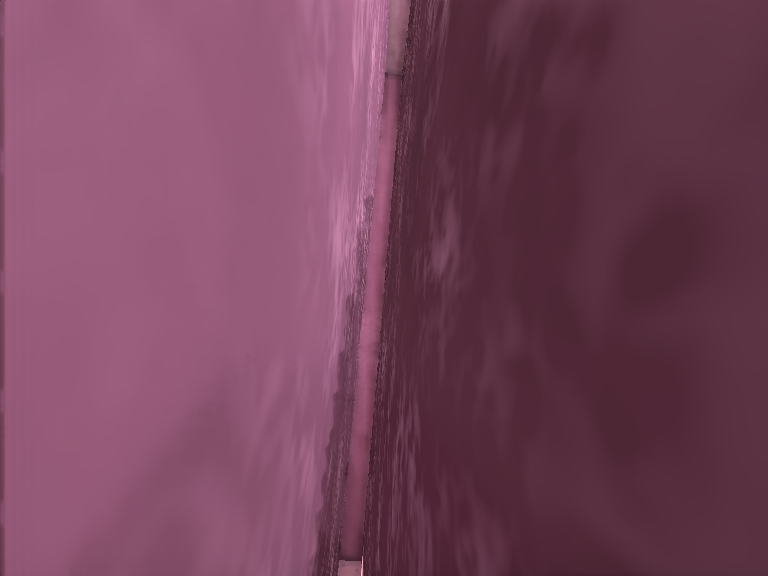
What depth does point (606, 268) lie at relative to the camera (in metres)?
0.08

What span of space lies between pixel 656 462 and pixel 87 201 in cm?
10.9

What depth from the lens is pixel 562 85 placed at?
112 mm

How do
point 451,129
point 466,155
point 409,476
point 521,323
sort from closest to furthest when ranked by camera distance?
point 521,323
point 466,155
point 451,129
point 409,476

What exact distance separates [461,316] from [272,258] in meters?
0.13

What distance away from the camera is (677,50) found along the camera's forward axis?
68mm

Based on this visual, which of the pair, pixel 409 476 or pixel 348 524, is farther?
pixel 348 524

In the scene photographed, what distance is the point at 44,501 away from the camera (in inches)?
1.58

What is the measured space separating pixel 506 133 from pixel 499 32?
0.08 metres

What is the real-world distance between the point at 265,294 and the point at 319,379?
0.18 m

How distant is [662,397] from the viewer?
64mm

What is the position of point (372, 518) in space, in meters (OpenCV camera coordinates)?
(-0.034, 0.681, 0.927)

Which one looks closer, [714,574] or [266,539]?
[714,574]

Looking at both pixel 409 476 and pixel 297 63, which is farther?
pixel 409 476

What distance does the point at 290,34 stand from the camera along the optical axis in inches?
4.64

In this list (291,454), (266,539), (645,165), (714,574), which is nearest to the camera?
(714,574)

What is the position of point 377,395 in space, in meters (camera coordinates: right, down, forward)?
(-0.027, 0.450, 1.313)

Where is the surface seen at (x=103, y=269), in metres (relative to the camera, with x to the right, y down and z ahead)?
(-0.041, -0.003, 0.046)

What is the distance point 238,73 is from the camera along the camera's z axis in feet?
0.26

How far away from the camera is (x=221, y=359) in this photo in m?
0.09

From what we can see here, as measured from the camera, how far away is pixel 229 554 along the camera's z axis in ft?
0.34

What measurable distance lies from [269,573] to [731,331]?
0.689 ft

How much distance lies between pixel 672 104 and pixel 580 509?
10.1 centimetres
